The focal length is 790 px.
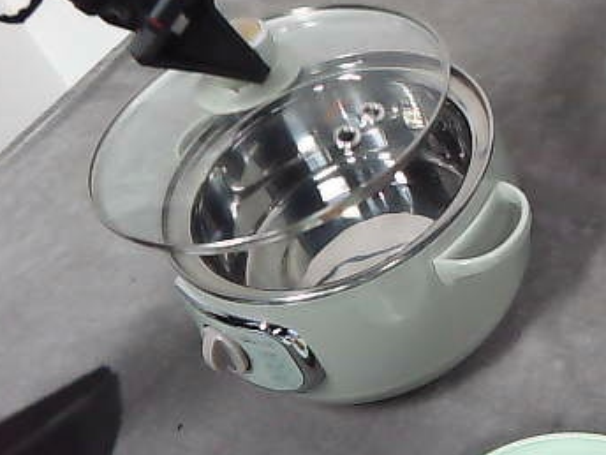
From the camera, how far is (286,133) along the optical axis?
0.630 meters

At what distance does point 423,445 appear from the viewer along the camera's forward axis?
52.1 cm

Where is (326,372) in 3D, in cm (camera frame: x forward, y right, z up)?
(50.4, 1.5, -9.1)

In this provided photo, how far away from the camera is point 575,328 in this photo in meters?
0.533

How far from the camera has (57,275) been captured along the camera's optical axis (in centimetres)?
78.6

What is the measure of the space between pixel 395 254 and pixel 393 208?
0.186m

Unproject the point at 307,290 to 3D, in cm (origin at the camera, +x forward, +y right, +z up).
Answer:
(46.5, 0.3, -3.6)

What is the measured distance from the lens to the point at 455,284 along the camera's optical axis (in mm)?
472

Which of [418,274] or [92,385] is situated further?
[418,274]

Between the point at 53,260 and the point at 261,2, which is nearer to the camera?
the point at 53,260

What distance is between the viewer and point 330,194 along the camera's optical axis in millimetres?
634

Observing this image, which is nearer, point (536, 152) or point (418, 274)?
point (418, 274)

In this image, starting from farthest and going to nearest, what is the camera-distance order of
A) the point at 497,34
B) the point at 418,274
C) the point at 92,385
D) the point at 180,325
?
the point at 497,34, the point at 180,325, the point at 418,274, the point at 92,385

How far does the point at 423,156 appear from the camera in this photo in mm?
610

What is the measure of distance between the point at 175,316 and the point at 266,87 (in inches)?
8.49

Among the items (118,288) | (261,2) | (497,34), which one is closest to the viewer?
(118,288)

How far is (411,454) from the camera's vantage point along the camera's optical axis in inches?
20.51

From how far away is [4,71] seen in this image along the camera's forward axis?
166.3cm

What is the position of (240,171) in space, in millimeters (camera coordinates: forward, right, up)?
(619, -47, 43)

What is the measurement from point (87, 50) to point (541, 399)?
1.335 metres

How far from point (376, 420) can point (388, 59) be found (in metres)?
0.261

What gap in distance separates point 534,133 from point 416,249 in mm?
276

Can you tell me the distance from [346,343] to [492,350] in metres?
0.125
